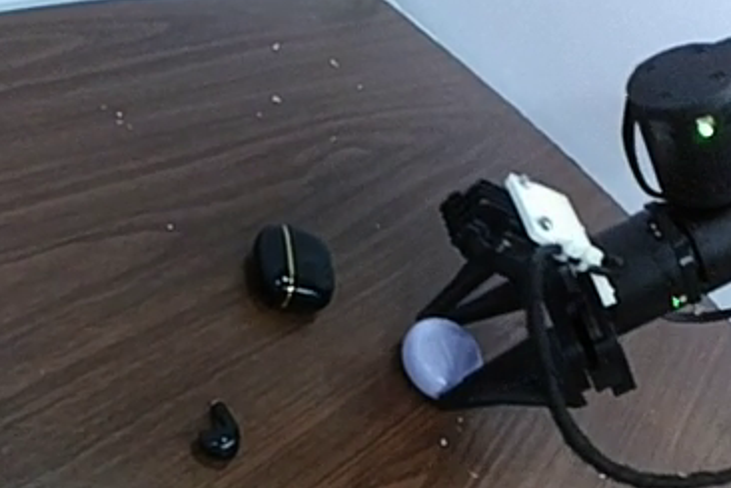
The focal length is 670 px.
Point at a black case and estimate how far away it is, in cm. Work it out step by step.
Position in the image: (290, 263)
Edge pixels: (250, 268), (332, 268)
Span in pixels = 332 - 250 = 82 px
True span ≈ 4.6 cm
Distance = focal length * true span / span in pixels = 670 * 4.6 / 82 = 37.6 cm
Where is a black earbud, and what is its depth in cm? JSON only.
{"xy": [220, 441], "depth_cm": 28.6}
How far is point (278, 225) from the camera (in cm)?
37.8
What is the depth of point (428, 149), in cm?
56.3
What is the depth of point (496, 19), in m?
0.755
